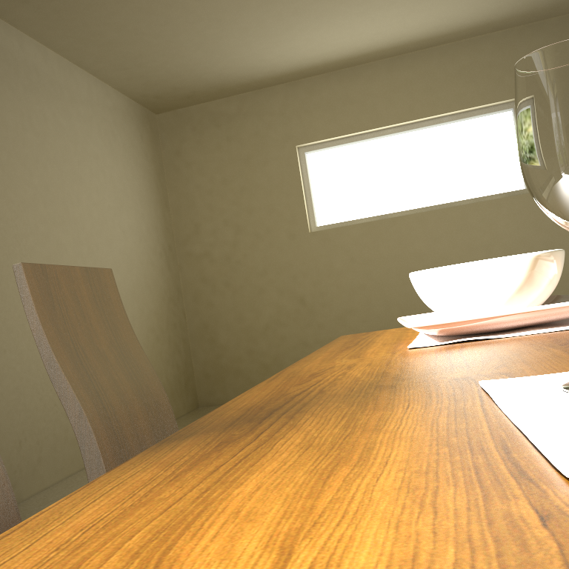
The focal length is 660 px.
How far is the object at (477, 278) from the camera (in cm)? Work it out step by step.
Edges: (413, 288), (563, 267)
Actual size ≈ 23.9 cm
Size in pixels = √((563 − 413)² + (288 − 267)²) = 151 px
Depth = focal length × actual size / size in pixels = 660 × 23.9 / 151 = 104.5 cm
